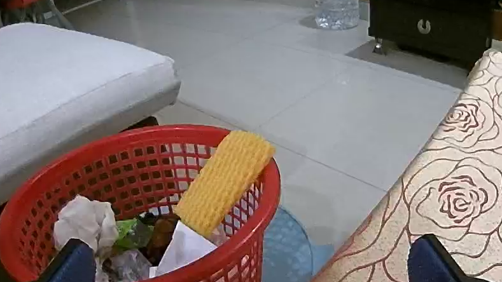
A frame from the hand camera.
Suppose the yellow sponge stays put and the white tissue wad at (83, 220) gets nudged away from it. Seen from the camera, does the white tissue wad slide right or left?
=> Left
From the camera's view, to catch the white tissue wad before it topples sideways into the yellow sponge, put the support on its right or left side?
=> Right
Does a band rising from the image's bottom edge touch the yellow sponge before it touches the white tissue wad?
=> No
